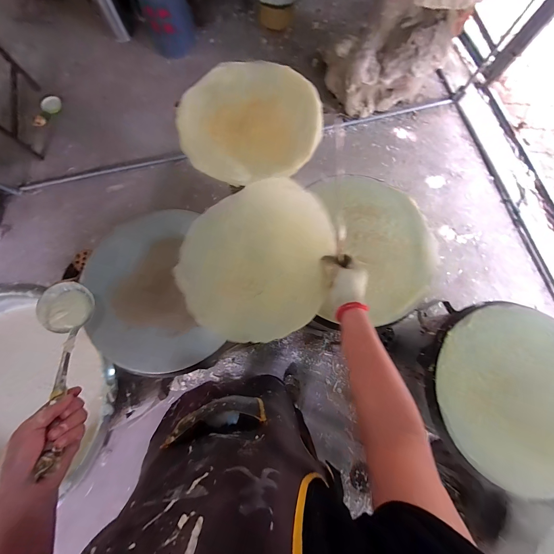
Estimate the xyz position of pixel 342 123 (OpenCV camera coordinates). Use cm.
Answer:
(43.4, -101.2, 175.8)

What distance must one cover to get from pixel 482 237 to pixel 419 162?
0.60 meters

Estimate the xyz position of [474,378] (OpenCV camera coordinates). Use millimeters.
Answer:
(442, 226, 598)

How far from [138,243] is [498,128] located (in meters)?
2.42

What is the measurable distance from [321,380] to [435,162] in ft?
5.02

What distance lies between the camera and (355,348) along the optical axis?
0.44 metres

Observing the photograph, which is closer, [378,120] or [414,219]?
[414,219]

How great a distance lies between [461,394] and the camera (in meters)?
0.59

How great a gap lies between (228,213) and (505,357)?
73.3cm

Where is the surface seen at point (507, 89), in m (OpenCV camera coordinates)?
(1.610, -1.306, 1.863)

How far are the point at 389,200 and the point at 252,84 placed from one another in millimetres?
496

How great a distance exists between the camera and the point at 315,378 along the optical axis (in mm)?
1356

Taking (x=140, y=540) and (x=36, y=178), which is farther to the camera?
(x=36, y=178)

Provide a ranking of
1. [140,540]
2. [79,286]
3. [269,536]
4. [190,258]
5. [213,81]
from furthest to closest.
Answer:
[213,81] > [190,258] > [79,286] > [269,536] > [140,540]

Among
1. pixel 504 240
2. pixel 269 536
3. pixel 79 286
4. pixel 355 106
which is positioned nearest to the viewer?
pixel 269 536

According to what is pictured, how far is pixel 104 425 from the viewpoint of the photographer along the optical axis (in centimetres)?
62.5

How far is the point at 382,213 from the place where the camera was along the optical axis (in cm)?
67.8

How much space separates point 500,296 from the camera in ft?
4.87

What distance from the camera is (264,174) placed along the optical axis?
2.293 feet

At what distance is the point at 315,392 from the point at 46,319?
1.16 m

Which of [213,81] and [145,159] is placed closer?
[213,81]

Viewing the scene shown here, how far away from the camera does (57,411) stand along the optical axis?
13.15 inches

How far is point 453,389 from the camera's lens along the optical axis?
593mm
